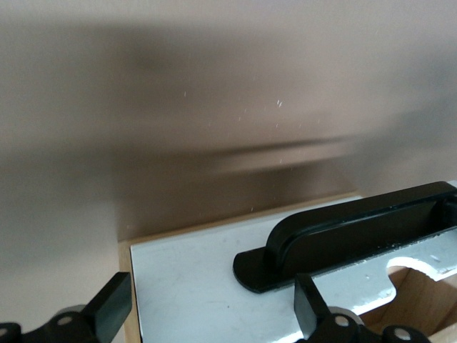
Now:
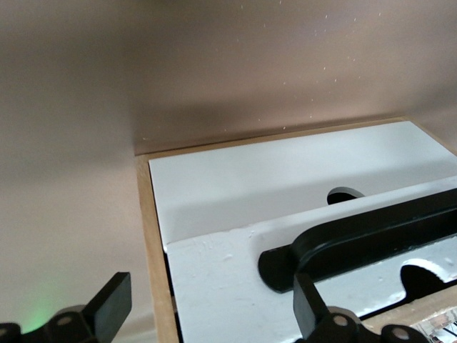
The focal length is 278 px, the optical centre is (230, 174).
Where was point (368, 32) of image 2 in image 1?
[312, 131]
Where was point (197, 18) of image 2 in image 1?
[173, 132]
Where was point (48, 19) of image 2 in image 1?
[53, 142]
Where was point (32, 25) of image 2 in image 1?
[39, 147]
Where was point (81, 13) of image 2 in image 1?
[80, 136]
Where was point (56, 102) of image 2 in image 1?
[50, 202]
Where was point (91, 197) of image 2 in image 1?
[73, 283]
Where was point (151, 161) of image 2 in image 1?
[132, 246]
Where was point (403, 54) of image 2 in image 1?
[344, 144]
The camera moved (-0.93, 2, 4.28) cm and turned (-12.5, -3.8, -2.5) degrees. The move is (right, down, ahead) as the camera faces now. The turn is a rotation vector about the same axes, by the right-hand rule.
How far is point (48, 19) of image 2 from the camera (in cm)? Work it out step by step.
Match in image 1: (53, 142)
Lens distortion: small
Corrected for the turn = (53, 142) rotated by (12.5, 3.8, 2.5) degrees = (72, 73)
Disparity in y = 73 - 19 = 54 px
Pixels from centre = 73 - 174 = -101 px
Depth = (focal length · move down - pixels from centre · move ahead) / disparity = (278 · 2 - (-101) · 4.28) / 54 = (556 - (-432.28)) / 54 = 988.28 / 54 = 18.3 cm
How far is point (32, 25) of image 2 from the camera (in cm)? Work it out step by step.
Match in image 1: (39, 147)
Lens distortion: small
Corrected for the turn = (39, 147) rotated by (12.5, 3.8, 2.5) degrees = (59, 78)
Disparity in y = 78 - 25 = 53 px
Pixels from centre = 78 - 174 = -96 px
Depth = (focal length · move down - pixels from centre · move ahead) / disparity = (278 · 2 - (-96) · 4.28) / 53 = (556 - (-410.88)) / 53 = 966.88 / 53 = 18.2 cm
